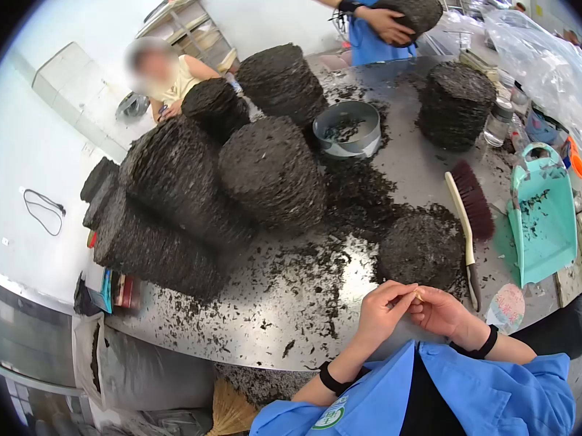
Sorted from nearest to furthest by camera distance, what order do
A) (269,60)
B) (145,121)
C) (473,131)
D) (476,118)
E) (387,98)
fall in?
(476,118)
(473,131)
(269,60)
(387,98)
(145,121)

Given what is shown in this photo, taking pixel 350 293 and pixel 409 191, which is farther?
pixel 409 191

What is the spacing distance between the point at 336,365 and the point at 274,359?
0.780 ft

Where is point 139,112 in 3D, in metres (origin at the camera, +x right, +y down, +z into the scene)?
(-1.224, -0.858, 1.356)

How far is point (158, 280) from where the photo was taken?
535 mm

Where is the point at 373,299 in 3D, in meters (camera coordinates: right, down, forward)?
(0.125, 0.123, 0.309)

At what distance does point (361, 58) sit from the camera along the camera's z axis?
0.878 meters

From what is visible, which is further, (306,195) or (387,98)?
(387,98)

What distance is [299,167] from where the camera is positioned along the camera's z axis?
17.41 inches

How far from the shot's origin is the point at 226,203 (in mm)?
547

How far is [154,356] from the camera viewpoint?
3.008 feet

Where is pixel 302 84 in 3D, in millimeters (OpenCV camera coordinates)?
(28, -382, 558)

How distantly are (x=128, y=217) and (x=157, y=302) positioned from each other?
498 mm

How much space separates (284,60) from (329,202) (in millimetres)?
420

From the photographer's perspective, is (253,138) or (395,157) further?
(395,157)

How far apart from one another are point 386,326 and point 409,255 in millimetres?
205

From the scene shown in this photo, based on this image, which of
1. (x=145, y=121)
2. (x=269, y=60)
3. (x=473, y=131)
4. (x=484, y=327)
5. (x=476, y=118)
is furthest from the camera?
(x=145, y=121)

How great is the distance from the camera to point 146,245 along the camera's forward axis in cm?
45.4

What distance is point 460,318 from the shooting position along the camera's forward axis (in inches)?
10.06

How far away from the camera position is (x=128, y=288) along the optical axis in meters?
0.837

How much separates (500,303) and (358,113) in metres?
0.743

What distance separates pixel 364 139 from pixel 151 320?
101.1 centimetres

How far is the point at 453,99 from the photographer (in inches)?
15.13
